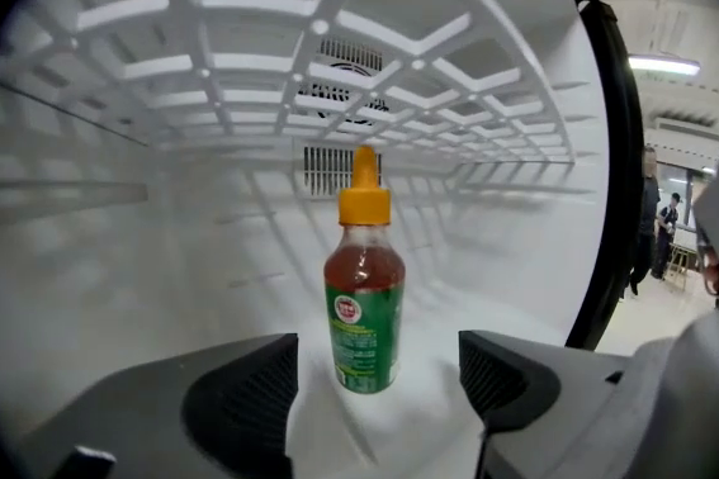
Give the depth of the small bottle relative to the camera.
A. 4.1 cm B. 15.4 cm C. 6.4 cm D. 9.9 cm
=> D
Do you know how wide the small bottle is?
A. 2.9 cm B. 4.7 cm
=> B
